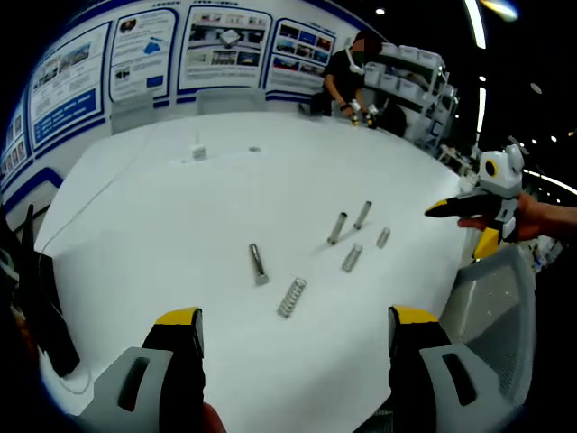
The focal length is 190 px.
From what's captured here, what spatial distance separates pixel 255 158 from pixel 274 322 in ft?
1.352

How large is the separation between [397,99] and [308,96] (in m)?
1.336

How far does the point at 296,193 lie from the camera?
0.391m

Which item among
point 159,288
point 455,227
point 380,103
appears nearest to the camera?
point 159,288

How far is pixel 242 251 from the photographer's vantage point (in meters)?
0.260

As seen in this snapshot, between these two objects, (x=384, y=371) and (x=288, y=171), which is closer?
(x=384, y=371)

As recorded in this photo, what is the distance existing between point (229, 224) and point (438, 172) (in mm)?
1237

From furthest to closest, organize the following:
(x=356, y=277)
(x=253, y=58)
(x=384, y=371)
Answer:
(x=253, y=58) → (x=356, y=277) → (x=384, y=371)

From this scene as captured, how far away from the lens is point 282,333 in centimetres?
18.5

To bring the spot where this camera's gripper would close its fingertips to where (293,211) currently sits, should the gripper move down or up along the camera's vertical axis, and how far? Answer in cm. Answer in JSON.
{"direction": "up", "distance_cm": 7.6}

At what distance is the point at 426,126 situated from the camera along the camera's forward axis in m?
2.074

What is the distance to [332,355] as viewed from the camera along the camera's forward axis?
0.171m

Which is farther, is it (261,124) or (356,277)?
(261,124)

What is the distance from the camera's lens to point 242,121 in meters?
0.776

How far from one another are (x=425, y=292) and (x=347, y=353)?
18.2 centimetres

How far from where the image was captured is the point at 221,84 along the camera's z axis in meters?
1.580

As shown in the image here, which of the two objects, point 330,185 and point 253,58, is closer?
point 330,185

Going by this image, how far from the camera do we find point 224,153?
48.0cm

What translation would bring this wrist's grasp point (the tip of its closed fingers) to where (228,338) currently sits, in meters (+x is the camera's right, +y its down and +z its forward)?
(-0.072, 0.067, 0.053)

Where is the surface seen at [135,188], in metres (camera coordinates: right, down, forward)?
(-0.341, -0.070, 0.309)

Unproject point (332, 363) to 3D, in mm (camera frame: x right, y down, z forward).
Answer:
(44, 156, 165)

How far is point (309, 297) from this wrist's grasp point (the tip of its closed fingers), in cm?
11.8

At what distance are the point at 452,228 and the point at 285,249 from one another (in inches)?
20.50

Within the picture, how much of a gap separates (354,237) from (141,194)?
430mm

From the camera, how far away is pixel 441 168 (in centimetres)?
107.7

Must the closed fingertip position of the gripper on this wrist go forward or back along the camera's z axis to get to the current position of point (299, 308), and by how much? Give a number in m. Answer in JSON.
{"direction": "forward", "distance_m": 0.097}

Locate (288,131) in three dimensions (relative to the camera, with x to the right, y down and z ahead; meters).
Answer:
(-0.019, -0.380, 0.748)
